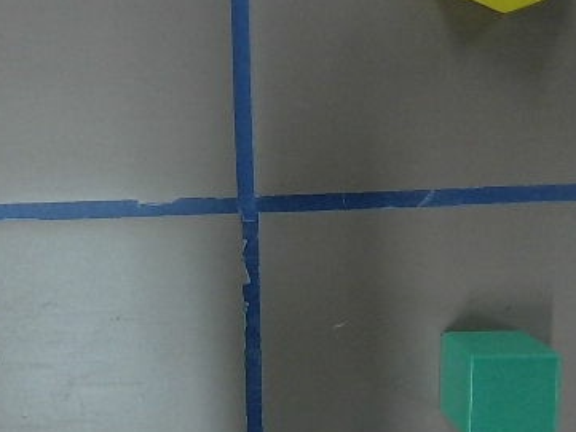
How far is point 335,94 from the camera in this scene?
42.6 cm

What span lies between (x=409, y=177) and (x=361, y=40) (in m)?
0.082

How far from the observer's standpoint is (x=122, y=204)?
421 mm

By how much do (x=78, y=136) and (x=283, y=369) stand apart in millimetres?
182

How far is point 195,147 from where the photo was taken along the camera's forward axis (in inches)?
16.59

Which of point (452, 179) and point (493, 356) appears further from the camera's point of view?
point (452, 179)

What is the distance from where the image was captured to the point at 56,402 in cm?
43.1

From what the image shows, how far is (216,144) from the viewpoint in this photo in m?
0.422

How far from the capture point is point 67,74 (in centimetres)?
40.9

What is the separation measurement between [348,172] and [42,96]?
18.0cm

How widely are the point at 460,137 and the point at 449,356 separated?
0.127 metres

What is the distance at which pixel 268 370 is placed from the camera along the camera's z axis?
1.449 ft

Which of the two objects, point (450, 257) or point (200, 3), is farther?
point (450, 257)

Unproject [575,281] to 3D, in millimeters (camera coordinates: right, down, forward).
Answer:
(169, 39, 454)

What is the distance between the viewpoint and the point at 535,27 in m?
0.433

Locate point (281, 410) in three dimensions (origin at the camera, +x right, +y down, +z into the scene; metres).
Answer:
(-0.004, 0.118, 0.446)

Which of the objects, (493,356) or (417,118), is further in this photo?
(417,118)

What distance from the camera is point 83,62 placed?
409 mm

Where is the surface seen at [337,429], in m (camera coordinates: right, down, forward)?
(0.030, 0.131, 0.451)

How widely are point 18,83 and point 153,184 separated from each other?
9.4cm

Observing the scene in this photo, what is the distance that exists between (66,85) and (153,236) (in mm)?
99
